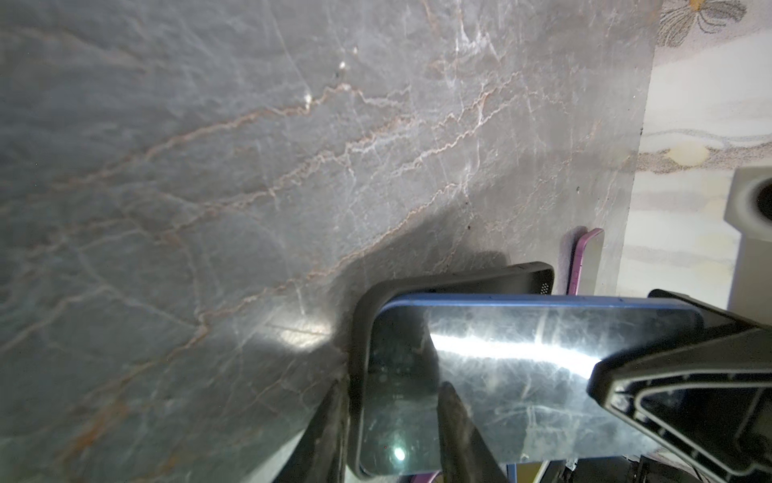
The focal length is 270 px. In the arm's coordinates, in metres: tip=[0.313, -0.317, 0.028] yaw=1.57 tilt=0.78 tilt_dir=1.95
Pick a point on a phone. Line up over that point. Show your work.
Phone: at (585, 264)
Spot straight below the gripper: (389, 391)
Error right in the picture: about 0.267 m
Error up in the picture: about -0.011 m, after correcting for the viewing angle (in raw pixels, the point is above the landing spot)
Picture right, in the arm's axes = (cos(yaw), sin(yaw)) = (cos(1.57), sin(1.57)) = (0.001, 1.000)
Picture up, in the arm's axes = (-sin(yaw), cos(yaw)) = (-1.000, 0.001)
Move = error right * picture right + error up * picture up = 0.267 * (0.001, 1.000) + (-0.011) * (-1.000, 0.001) = (0.011, 0.267) m
Goal = tip + move = (0.313, -0.317) + (0.011, 0.267) = (0.324, -0.050) m
Length of the move = sqrt(0.011^2 + 0.267^2) = 0.267 m
Lined up before moving (within 0.02 m)? 0.267 >= 0.02, so no
